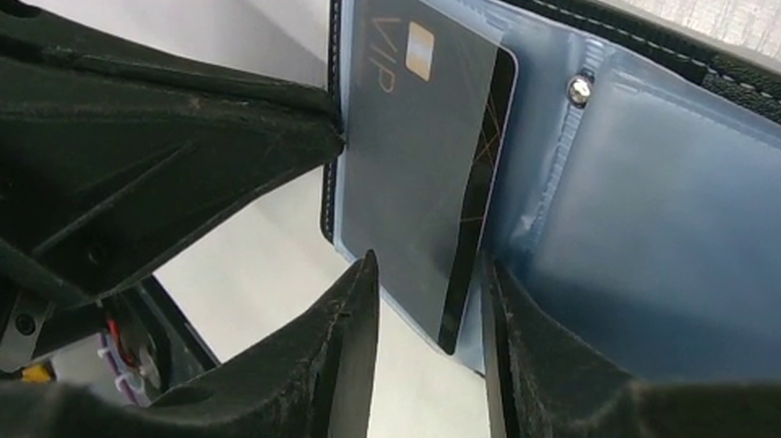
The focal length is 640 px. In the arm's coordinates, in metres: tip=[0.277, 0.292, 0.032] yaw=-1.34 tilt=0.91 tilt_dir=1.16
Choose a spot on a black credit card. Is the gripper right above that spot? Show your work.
Black credit card: at (427, 96)
Going straight down, the gripper lands at: (452, 263)
Gap right in the picture ~ -0.006 m
Gap up in the picture ~ 0.040 m
Picture right, in the arm's axes = (cos(yaw), sin(yaw)) = (cos(-1.34), sin(-1.34)) = (0.229, -0.973)
Picture up, in the arm's axes = (-sin(yaw), cos(yaw)) = (0.973, 0.229)
Move = gap right * picture right + gap up * picture up = -0.006 * (0.229, -0.973) + 0.040 * (0.973, 0.229) = (0.038, 0.015) m
Goal = tip + move = (0.277, 0.292) + (0.038, 0.015) = (0.315, 0.307) m
Length of the move = sqrt(0.038**2 + 0.015**2) = 0.041 m
Lined up (within 0.02 m)? 0.041 >= 0.02, so no
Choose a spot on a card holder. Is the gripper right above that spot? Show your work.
Card holder: at (713, 218)
Going straight down, the gripper lands at: (452, 263)
Gap right in the picture ~ 0.058 m
Gap up in the picture ~ 0.029 m
Picture right, in the arm's axes = (cos(yaw), sin(yaw)) = (cos(-1.34), sin(-1.34)) = (0.229, -0.973)
Picture up, in the arm's axes = (-sin(yaw), cos(yaw)) = (0.973, 0.229)
Move = gap right * picture right + gap up * picture up = 0.058 * (0.229, -0.973) + 0.029 * (0.973, 0.229) = (0.041, -0.050) m
Goal = tip + move = (0.277, 0.292) + (0.041, -0.050) = (0.318, 0.242) m
Length of the move = sqrt(0.041**2 + (-0.050)**2) = 0.065 m
Lined up (within 0.02 m)? 0.065 >= 0.02, so no
